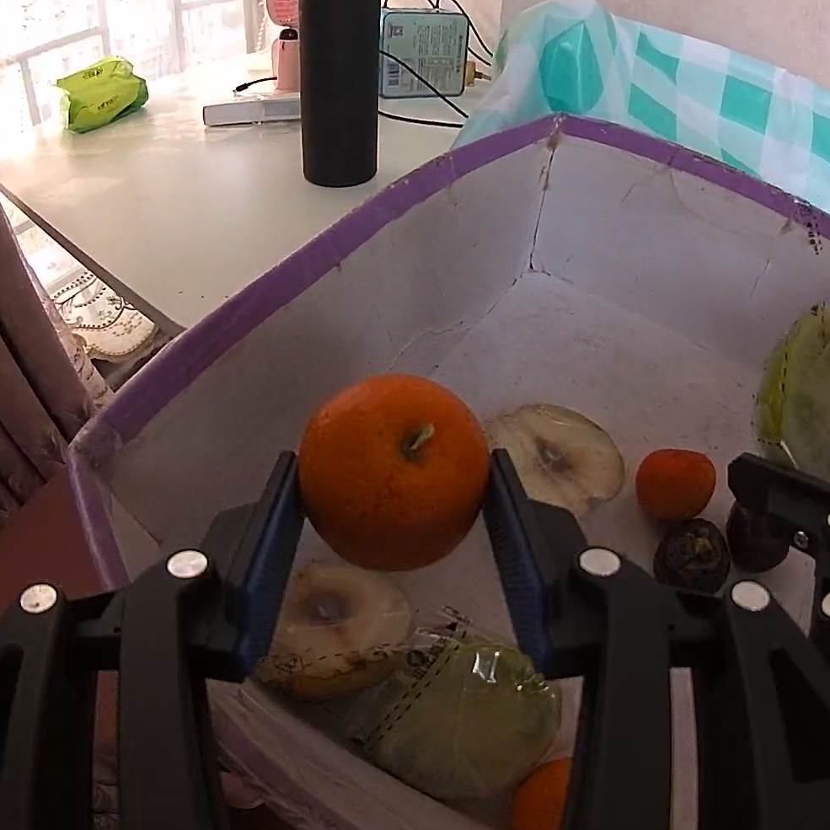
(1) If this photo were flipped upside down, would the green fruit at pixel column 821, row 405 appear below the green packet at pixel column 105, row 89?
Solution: No.
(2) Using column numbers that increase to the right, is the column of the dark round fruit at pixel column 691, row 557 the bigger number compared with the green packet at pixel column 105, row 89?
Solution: Yes.
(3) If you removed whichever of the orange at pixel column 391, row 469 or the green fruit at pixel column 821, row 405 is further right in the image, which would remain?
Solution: The orange.
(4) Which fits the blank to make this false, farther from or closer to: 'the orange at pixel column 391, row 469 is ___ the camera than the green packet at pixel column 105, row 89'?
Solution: Farther from.
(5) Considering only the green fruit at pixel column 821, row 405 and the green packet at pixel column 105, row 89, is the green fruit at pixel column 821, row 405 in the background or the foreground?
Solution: The foreground.
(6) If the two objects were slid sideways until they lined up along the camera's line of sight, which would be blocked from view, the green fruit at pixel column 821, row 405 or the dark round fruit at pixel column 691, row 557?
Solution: The dark round fruit.
